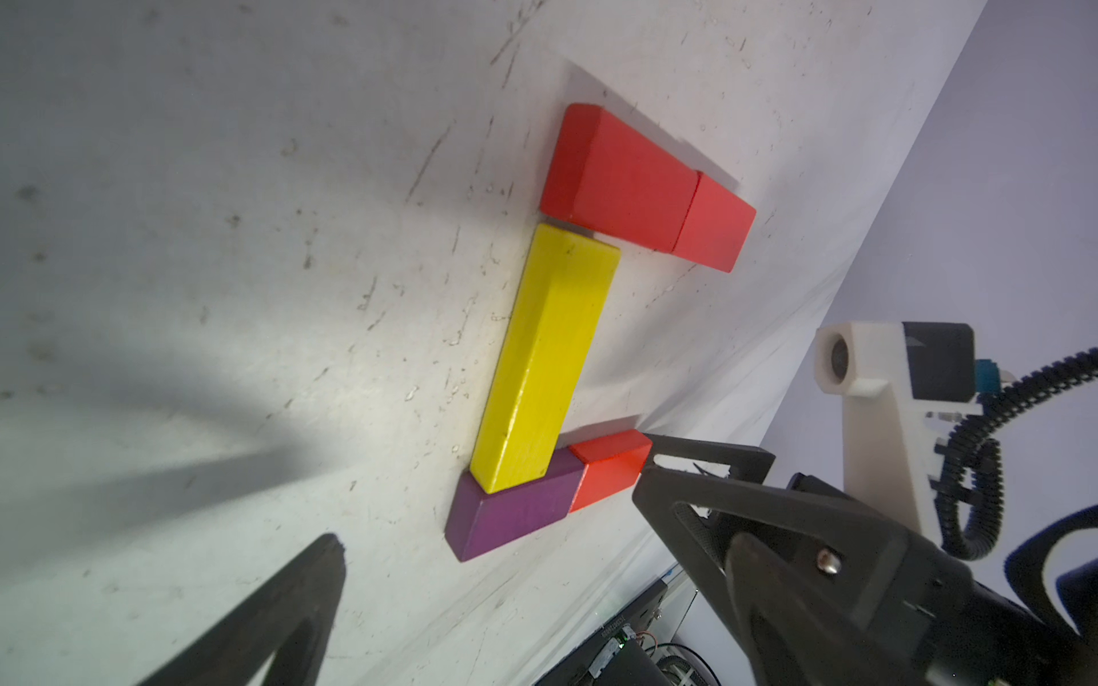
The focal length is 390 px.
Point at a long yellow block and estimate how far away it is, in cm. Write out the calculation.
Pixel: (569, 263)
Edges: (494, 492), (580, 236)
Apparent size = sqrt((580 - 494)^2 + (492 - 236)^2) = 270 px
Physical size ≈ 8.8 cm
Depth = focal length * physical size / apparent size = 390 * 8.8 / 270 = 12.7 cm
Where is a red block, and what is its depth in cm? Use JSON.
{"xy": [615, 455], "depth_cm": 19.2}
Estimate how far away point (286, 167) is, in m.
0.074
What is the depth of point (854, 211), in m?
0.340
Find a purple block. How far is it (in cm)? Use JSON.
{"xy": [489, 520], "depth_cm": 14.5}
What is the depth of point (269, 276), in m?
0.080
